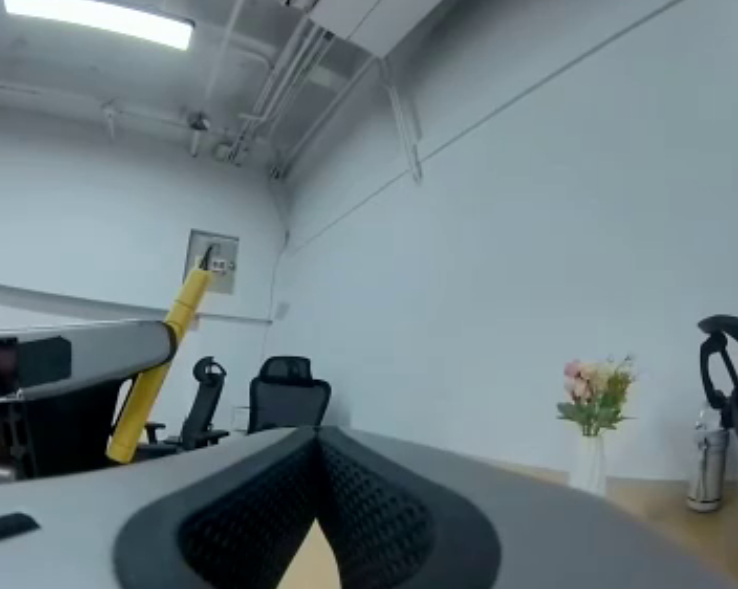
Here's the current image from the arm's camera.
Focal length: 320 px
the knife located at (133, 422) or the point at (139, 183) in front: The knife located at (133, 422).
shallower of the point at (309, 344) and the point at (548, 372): The point at (548, 372).
closer one (the point at (466, 449), the point at (370, 95)): The point at (466, 449).
the point at (342, 254) depth (from camera): 2.15 m.
distance between the knife located at (133, 422) and the point at (466, 449): 1.33 m.
the point at (114, 53) distance from viewpoint: 1.58 m.
